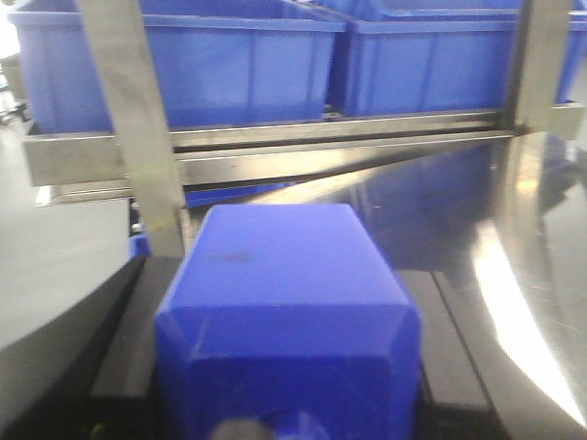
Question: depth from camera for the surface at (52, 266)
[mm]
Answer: Looks like 1802 millimeters.

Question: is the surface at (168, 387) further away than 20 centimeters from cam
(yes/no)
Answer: No

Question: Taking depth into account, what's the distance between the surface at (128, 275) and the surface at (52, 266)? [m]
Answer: They're about 1.919 meters apart.

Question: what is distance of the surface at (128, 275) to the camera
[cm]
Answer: The surface at (128, 275) sits about 10.4 centimeters away.

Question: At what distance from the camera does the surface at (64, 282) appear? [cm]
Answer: Estimated at 172.0 centimeters.

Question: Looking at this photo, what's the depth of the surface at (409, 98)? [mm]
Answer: 803 millimeters or so.

